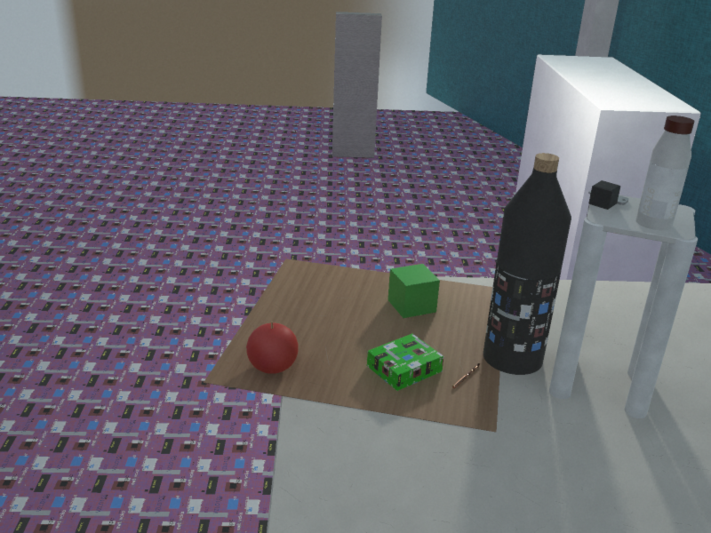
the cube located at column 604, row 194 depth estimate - 91 cm.
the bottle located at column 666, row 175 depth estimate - 83 cm.
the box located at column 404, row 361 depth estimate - 100 cm.
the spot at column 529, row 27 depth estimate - 460 cm.
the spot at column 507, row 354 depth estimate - 102 cm.
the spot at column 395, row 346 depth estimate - 103 cm.
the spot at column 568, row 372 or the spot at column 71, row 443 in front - The spot at column 568, row 372.
